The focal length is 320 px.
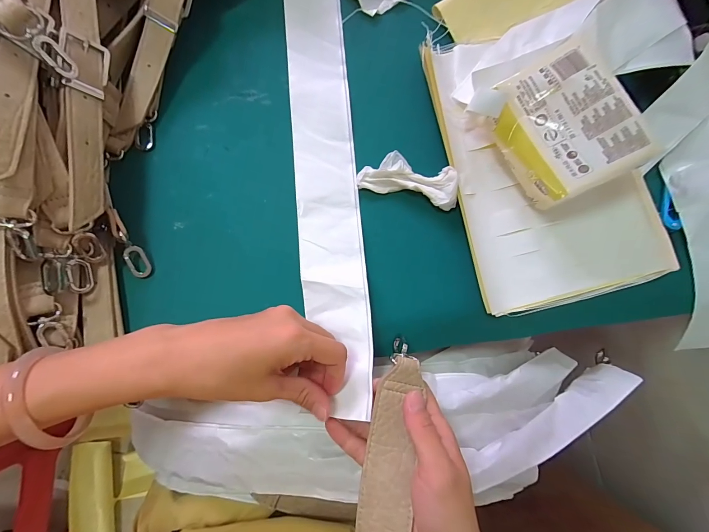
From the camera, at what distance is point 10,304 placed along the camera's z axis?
23.5cm

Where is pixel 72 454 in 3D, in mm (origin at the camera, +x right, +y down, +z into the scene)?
(-781, 523, 896)

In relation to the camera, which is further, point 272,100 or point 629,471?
point 629,471

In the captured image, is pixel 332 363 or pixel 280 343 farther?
pixel 332 363

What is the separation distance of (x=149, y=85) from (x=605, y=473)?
986mm

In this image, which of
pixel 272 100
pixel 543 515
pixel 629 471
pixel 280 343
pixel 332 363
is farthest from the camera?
pixel 629 471

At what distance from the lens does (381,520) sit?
225 millimetres

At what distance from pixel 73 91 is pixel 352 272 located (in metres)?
0.265

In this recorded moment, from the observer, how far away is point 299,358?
0.731ft

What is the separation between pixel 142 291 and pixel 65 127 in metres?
0.139

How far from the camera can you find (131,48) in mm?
305

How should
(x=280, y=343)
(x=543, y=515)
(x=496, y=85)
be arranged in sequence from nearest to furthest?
(x=280, y=343)
(x=496, y=85)
(x=543, y=515)

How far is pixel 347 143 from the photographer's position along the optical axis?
0.325 meters

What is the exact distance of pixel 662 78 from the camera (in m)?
0.325

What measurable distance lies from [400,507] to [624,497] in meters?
0.687

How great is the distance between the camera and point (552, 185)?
0.917 ft

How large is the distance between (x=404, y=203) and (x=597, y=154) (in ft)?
0.538

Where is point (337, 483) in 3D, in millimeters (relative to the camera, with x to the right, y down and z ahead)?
(-14, 178, 264)

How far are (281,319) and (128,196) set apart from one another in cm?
20.8

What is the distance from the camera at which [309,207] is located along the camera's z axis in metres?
0.312

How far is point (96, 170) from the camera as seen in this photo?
0.261 metres

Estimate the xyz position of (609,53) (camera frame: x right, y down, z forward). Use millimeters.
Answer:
(247, -206, 313)
